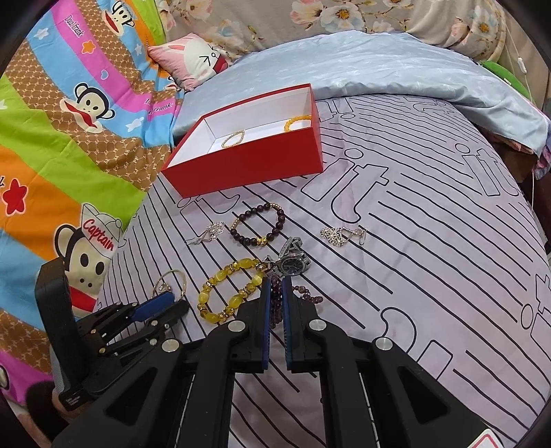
Estimate the camera's range to the surface at [249, 242]. Answer: around 23.1 centimeters
Tell me how far into the scene the surface at [320, 111] sits, measured from the camera. Answer: around 35.5 centimeters
Estimate how far from the lens the surface at [328, 377] is. Answer: around 4.9 centimeters
Please tell me the depth of the surface at [332, 289] as seen from the camera. Answer: around 17.6 centimeters
